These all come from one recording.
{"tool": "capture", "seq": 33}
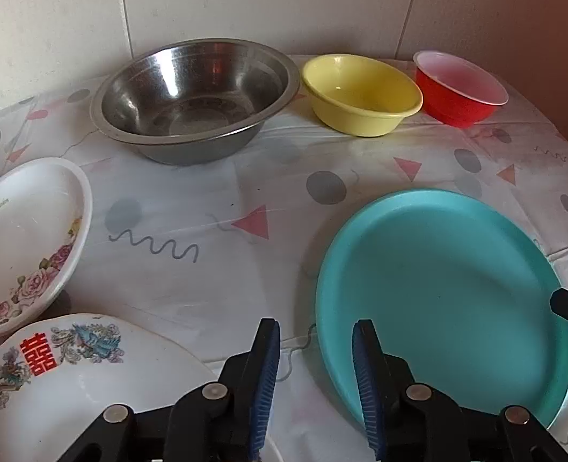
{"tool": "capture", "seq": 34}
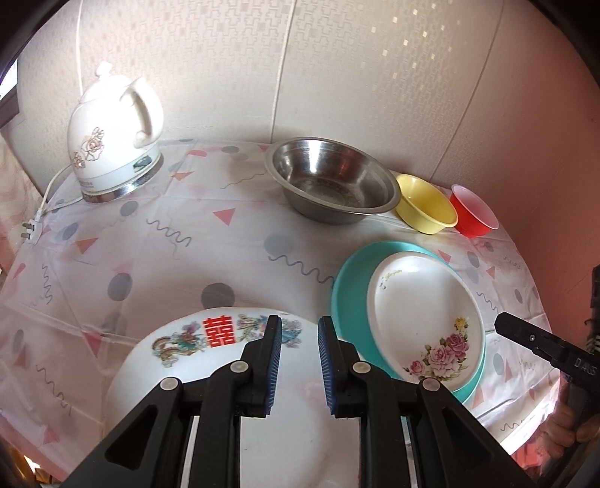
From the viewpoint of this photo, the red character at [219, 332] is 14 centimeters away.
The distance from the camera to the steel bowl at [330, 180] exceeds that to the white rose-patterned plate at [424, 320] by 12 centimeters.
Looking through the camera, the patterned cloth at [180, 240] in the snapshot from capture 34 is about 22 centimeters away.
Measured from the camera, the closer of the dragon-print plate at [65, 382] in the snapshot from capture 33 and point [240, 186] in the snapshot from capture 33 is the dragon-print plate at [65, 382] in the snapshot from capture 33.
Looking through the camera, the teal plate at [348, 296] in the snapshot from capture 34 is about 21 centimeters away.
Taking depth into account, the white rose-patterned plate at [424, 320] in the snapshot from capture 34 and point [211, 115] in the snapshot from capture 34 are 43 centimeters apart.
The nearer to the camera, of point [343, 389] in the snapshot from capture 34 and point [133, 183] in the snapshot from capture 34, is point [343, 389] in the snapshot from capture 34.
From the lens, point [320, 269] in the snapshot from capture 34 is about 23 centimeters away.
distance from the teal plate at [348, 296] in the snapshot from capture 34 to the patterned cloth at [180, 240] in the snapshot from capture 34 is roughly 18 centimeters
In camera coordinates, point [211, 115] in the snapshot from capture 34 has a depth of 32 centimeters.
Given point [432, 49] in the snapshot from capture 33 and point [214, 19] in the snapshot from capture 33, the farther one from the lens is point [432, 49] in the snapshot from capture 33.
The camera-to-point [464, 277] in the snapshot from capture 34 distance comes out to 26 centimeters.
